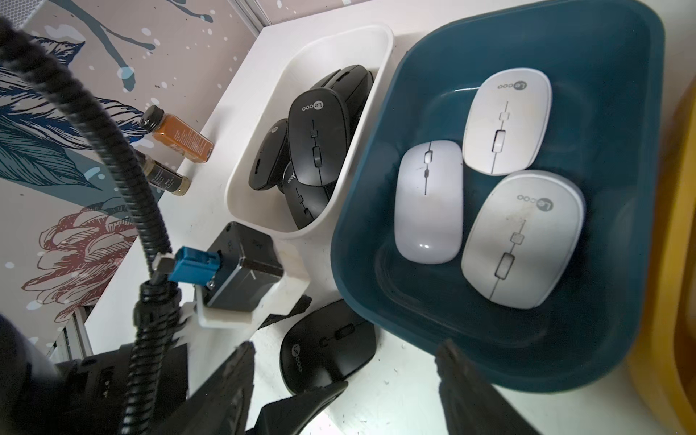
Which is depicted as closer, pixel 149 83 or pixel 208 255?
pixel 208 255

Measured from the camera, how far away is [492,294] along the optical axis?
0.562 ft

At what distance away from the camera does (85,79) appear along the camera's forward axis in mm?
438

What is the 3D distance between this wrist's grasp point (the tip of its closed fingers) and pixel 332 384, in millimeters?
111

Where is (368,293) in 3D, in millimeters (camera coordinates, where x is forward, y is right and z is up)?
(194, 19, -58)

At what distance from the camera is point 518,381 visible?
0.114 m

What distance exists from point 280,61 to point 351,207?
43.0 cm

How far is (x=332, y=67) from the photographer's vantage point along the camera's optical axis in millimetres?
337

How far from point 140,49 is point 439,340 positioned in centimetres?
68.6

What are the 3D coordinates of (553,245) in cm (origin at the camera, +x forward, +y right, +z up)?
(15.6, 13.3, -1.8)

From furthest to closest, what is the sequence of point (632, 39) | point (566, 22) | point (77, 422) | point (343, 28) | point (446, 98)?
1. point (343, 28)
2. point (446, 98)
3. point (566, 22)
4. point (632, 39)
5. point (77, 422)

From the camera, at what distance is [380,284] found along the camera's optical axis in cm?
22.0

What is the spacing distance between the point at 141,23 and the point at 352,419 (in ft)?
2.308

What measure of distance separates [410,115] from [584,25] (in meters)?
0.131

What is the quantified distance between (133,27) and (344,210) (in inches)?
23.43

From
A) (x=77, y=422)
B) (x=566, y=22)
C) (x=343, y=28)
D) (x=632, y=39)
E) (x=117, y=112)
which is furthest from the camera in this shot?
(x=117, y=112)

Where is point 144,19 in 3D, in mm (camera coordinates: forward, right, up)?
(477, -394, 358)

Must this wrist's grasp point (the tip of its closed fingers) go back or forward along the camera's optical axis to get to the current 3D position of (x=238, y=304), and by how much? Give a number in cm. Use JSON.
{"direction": "forward", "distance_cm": 2.7}

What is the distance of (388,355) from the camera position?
0.669 feet

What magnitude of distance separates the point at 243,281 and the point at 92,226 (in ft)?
1.983

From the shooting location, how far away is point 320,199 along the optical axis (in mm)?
245

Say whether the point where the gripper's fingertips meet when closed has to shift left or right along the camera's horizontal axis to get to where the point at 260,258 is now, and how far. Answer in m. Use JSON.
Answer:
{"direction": "left", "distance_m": 0.041}

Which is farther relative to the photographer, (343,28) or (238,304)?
(343,28)

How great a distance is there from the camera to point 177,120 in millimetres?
425

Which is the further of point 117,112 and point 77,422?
point 117,112

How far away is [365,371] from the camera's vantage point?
0.208 metres

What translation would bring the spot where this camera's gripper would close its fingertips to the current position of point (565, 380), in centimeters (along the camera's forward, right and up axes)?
(1.1, 9.6, -1.7)
